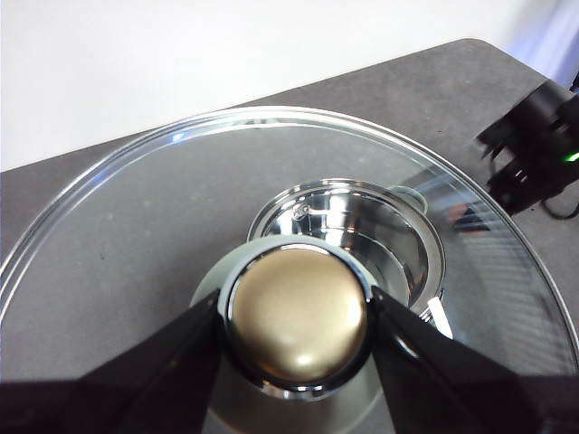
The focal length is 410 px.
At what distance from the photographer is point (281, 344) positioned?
0.330 ft

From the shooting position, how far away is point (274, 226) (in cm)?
45.1

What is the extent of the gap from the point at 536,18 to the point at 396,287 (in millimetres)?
1151

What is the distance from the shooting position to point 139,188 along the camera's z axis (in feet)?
2.383

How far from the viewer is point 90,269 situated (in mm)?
620

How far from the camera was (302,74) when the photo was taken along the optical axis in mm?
960

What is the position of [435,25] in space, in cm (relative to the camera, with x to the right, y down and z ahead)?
(35.7, -49.2, 105.8)

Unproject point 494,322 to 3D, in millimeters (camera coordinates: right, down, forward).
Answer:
(272, 144, 567)

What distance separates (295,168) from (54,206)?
568 mm

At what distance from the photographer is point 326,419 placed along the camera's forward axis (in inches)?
4.89

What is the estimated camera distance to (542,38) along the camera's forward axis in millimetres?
1321

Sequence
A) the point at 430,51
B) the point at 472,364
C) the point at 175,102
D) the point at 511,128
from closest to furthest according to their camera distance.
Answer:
the point at 472,364 → the point at 511,128 → the point at 175,102 → the point at 430,51

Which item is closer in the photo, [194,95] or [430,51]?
[194,95]

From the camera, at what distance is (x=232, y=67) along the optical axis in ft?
2.800

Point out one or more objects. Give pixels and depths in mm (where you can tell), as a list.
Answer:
- glass lid [128, 227]
- open pot [348, 231]: 514 mm

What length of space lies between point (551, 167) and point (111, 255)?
62.0cm

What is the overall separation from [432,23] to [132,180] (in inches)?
32.57

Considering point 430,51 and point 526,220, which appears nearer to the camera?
point 526,220
